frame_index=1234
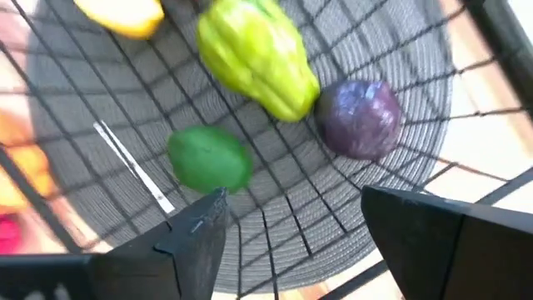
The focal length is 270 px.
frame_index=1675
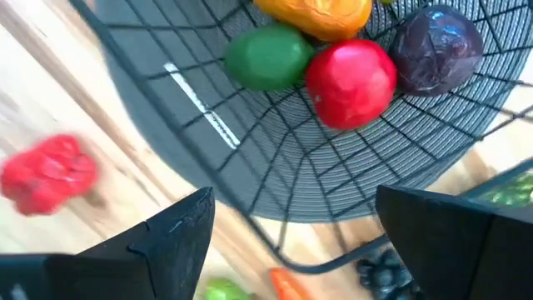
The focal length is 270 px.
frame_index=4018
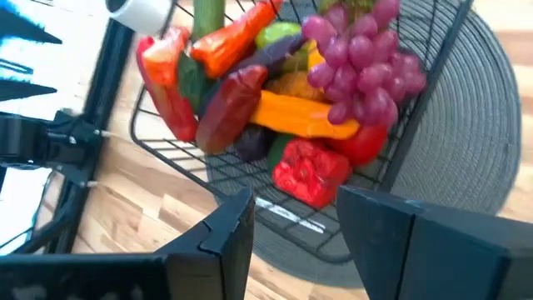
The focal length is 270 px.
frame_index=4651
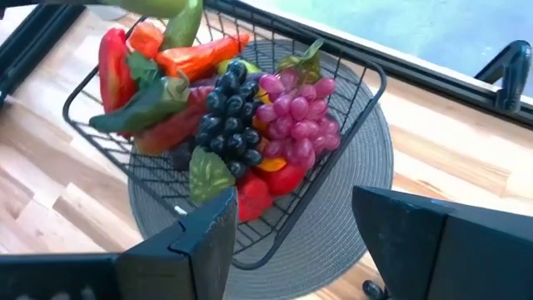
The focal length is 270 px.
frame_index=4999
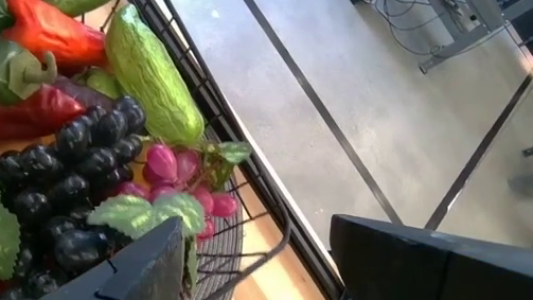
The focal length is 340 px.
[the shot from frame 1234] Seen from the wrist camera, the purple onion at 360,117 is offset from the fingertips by 54 mm right.
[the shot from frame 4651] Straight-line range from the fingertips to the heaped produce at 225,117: 163 mm.
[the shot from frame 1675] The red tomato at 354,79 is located 109 mm from the end effector's fingertips.
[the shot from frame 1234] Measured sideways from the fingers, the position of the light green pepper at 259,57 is 19 mm left.
